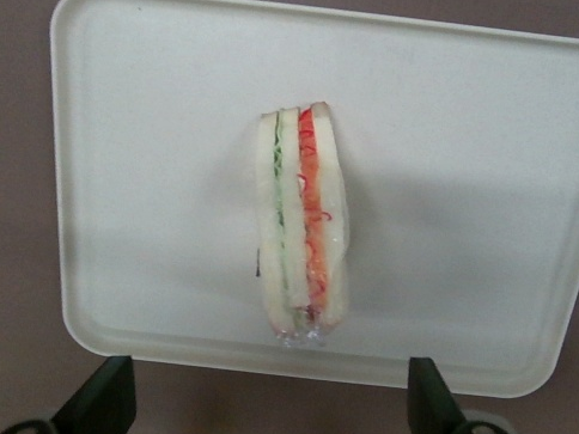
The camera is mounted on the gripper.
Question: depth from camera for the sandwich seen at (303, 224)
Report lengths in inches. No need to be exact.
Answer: Around 11 in.

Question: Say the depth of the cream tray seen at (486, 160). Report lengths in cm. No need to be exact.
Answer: Around 31 cm.

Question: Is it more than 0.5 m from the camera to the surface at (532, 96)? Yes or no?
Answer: No.

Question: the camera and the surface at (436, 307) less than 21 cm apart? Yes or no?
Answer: No.

